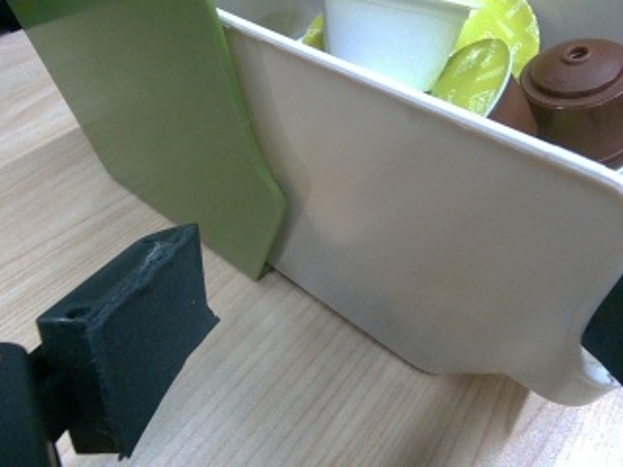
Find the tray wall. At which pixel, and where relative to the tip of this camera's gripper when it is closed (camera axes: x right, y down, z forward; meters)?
(423, 224), offset (0.005, -0.009, -0.022)

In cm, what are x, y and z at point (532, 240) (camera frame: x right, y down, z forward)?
(4.0, 0.1, 7.3)

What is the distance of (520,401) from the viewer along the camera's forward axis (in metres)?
0.147

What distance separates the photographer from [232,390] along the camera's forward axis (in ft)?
0.530

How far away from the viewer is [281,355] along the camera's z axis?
16.9cm

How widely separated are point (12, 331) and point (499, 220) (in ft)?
0.655

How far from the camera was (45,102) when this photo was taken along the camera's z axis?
0.307m

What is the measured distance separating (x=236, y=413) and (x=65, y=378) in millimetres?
100

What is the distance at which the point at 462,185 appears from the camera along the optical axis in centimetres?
7.6

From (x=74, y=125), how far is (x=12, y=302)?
13.5cm

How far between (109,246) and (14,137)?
0.130m

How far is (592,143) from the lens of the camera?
0.429 feet

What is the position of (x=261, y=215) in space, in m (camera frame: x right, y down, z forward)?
(-0.016, -0.006, 0.142)

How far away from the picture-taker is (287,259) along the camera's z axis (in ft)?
0.558

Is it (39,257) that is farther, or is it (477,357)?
(39,257)

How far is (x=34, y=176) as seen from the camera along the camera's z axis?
0.255 meters

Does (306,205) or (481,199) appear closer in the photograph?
(481,199)

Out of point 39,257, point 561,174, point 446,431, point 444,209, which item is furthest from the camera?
point 39,257
